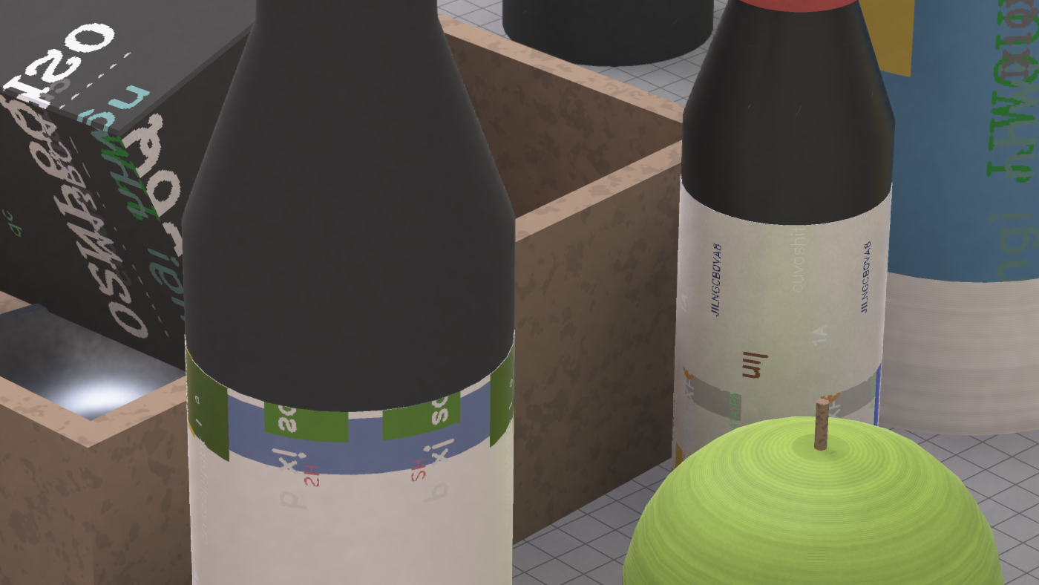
<question>Can you see whether the surface at <853, 572> or the surface at <593, 375> is farther from the camera?</question>
<answer>The surface at <593, 375></answer>
<question>The surface at <885, 424> — depth?</question>
<answer>94.9 cm</answer>
<question>distance the surface at <853, 572> and the surface at <470, 384></question>
<answer>9.6 cm</answer>
<question>how far past the surface at <470, 384> is the surface at <730, 313>, depth-wise</question>
<answer>13.8 cm</answer>
<question>What's the distance to the surface at <1017, 159> from the camera position?</question>
<answer>91.3 cm</answer>
<question>Along the viewing direction, how far away is the surface at <713, 233>?</question>
<answer>85.7 cm</answer>
